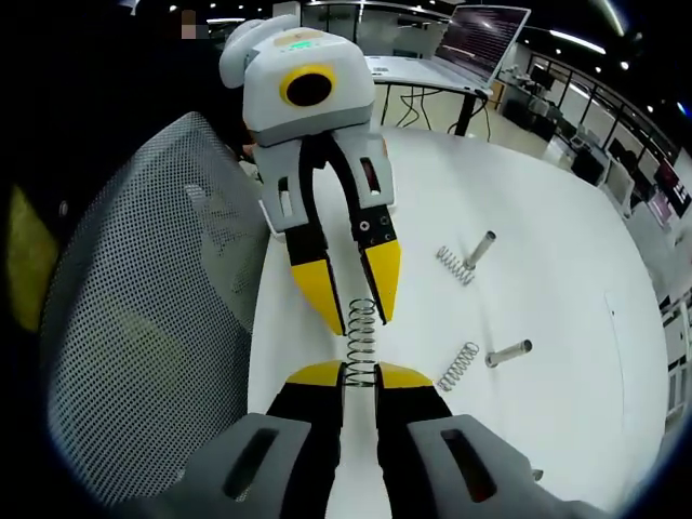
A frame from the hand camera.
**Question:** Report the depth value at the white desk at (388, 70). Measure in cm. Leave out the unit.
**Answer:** 32.9

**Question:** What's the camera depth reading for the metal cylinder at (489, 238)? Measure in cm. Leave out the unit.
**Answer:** 20.1

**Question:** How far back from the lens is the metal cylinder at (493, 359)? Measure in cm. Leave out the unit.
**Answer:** 17.8

